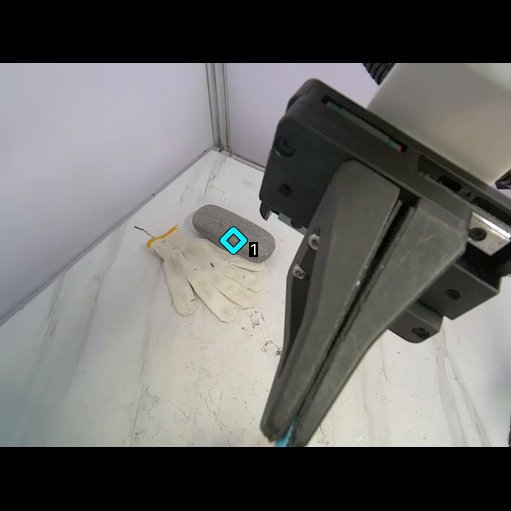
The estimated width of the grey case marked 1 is 6.4 centimetres.
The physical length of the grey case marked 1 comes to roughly 16.3 centimetres.
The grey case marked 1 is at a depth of 56.5 centimetres.
